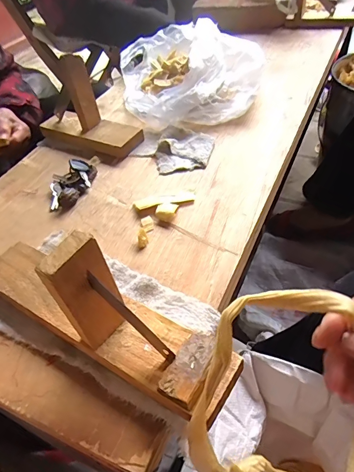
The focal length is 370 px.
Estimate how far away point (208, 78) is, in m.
0.637
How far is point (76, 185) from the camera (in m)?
0.505
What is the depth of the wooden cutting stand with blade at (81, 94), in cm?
56.1
